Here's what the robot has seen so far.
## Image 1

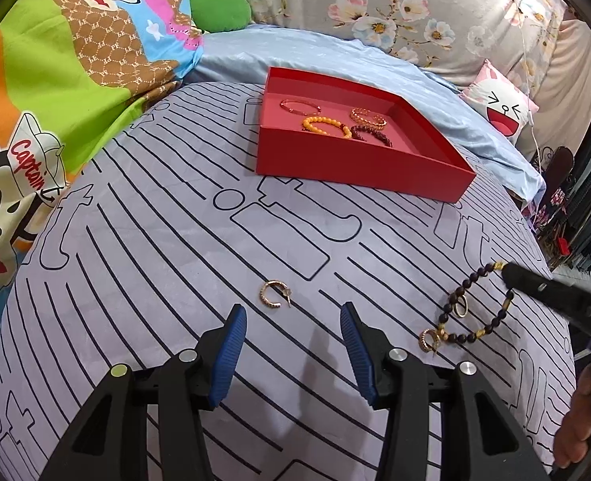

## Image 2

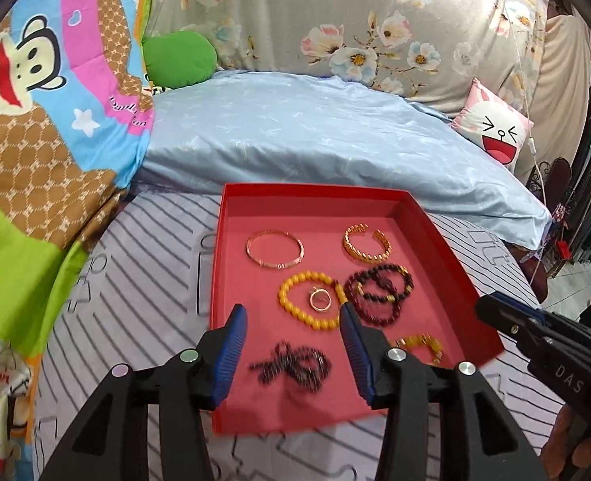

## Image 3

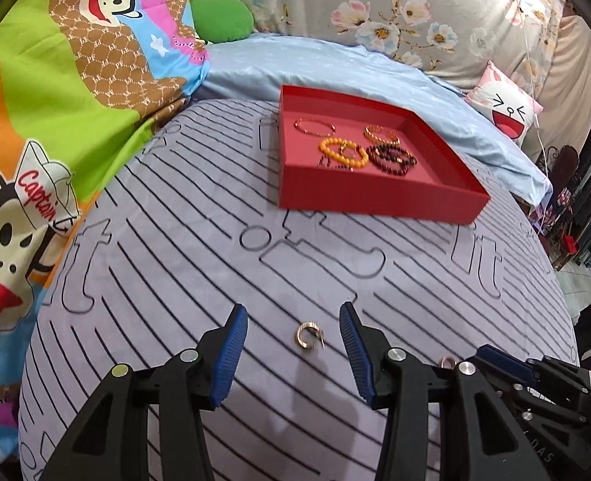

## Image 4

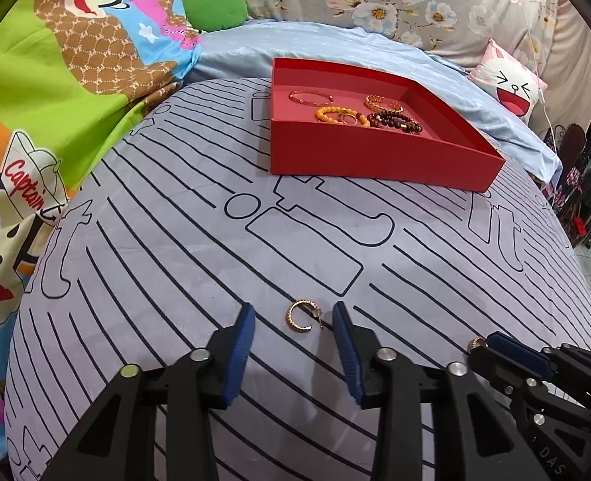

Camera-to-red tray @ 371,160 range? 18.3 centimetres
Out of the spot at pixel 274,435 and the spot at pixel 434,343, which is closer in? The spot at pixel 274,435
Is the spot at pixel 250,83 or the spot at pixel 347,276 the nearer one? The spot at pixel 347,276
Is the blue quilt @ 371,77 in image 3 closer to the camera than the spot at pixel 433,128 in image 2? Yes
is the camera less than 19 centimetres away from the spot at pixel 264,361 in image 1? Yes
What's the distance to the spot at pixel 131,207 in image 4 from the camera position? 15.9 centimetres
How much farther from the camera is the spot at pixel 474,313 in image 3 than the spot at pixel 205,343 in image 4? 6.5 centimetres
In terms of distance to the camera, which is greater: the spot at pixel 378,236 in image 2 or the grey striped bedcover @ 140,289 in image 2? The spot at pixel 378,236 in image 2
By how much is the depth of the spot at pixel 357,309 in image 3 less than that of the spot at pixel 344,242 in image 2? 11.2 centimetres
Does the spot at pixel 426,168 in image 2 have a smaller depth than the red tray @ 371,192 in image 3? No
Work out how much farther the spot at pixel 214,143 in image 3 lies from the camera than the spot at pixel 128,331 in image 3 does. 15.0 centimetres
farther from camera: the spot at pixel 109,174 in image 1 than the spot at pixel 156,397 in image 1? Yes
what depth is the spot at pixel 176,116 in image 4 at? 25.3 centimetres
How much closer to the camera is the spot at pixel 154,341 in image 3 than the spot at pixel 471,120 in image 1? 42.5 centimetres
